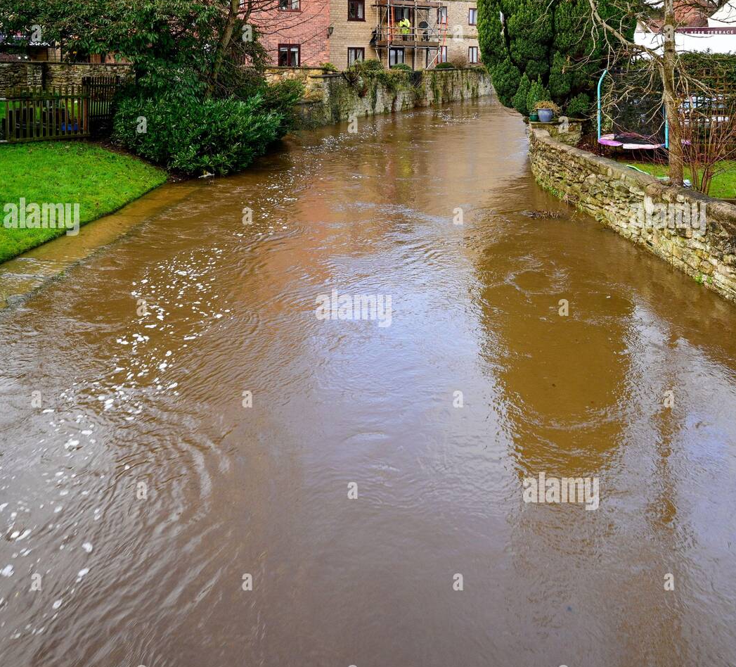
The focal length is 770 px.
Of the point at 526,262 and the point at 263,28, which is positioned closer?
the point at 526,262

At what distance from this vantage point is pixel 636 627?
12.9 ft

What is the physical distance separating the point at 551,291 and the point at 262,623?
6729mm

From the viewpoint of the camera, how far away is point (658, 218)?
11.0 meters

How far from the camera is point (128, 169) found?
16693 millimetres

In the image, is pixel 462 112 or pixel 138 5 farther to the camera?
pixel 462 112

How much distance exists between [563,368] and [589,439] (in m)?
1.45

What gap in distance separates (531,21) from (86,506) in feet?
60.1

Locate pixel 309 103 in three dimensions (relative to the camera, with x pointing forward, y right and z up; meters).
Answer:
(30.65, -2.33, 9.18)

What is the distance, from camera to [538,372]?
23.6 ft

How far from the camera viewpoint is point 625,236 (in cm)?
1220

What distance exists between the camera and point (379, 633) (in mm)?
3855

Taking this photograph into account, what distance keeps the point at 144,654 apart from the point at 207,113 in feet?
53.7

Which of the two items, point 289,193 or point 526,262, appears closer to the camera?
point 526,262

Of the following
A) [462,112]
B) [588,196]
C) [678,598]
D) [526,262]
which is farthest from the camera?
[462,112]

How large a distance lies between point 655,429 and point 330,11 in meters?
46.3

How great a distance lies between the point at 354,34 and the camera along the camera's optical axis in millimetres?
48885

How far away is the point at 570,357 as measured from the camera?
7552mm

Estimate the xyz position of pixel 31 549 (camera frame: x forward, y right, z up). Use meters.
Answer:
(4.45, -1.97, -1.27)

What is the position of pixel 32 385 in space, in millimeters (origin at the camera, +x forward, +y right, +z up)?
(6656, -2935, -459)

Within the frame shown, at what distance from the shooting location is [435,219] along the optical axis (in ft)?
46.0

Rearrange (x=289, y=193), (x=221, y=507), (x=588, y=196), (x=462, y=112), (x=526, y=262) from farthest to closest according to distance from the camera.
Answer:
(x=462, y=112)
(x=289, y=193)
(x=588, y=196)
(x=526, y=262)
(x=221, y=507)

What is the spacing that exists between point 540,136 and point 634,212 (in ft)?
20.8
